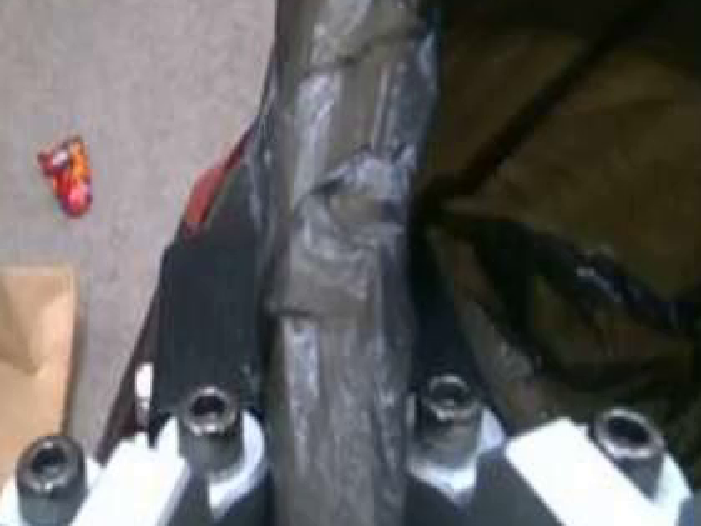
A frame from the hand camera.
What's the depth of pixel (114, 94) in this frame?

The z-distance from the camera to pixel (114, 94) is 0.785 meters.

Estimate depth: pixel (72, 276).

From the lens, pixel (72, 276) is about 0.599 meters away.

Estimate the distance between the camera and pixel (227, 298).

Pixel (227, 298) lies at roughly 0.123 meters from the camera.

Tell me the distance from the viewpoint to pixel (14, 89).

The z-distance from the camera to pixel (14, 89) is 0.764 meters.

Estimate depth: pixel (214, 97).

The camera is separated from pixel (214, 97) by 0.810 meters.

If I'm looking through this camera, how far away is pixel (186, 29)?

The image puts pixel (186, 29) at a depth of 0.872 meters.

